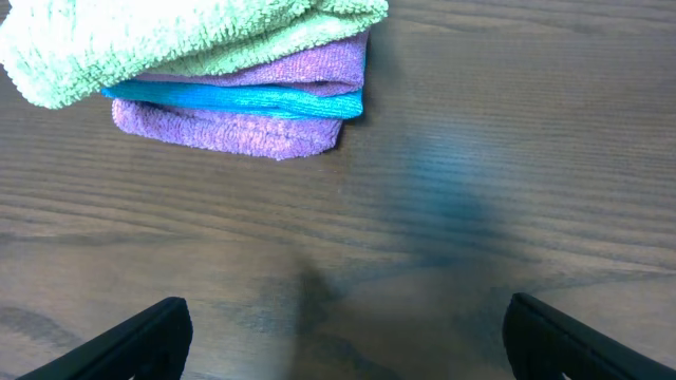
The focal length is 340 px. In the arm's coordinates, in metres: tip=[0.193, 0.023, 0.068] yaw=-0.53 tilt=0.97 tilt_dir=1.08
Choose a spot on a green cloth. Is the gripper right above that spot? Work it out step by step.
Green cloth: at (78, 43)
Where the gripper would land: (347, 340)
Gap right in the picture ≈ -0.104 m
Gap up in the picture ≈ 0.100 m
Picture right, in the arm's axes = (cos(yaw), sin(yaw)) = (cos(-0.53), sin(-0.53)) = (0.863, -0.506)
Picture up, in the arm's axes = (-sin(yaw), cos(yaw)) = (0.506, 0.863)
Move = gap right * picture right + gap up * picture up = -0.104 * (0.863, -0.506) + 0.100 * (0.506, 0.863) = (-0.039, 0.139) m
Goal = tip + move = (0.193, 0.023) + (-0.039, 0.139) = (0.154, 0.162) m
Distance to move = sqrt((-0.039)^2 + 0.139^2) = 0.144 m
Lined up (within 0.02 m)? 0.144 >= 0.02, so no
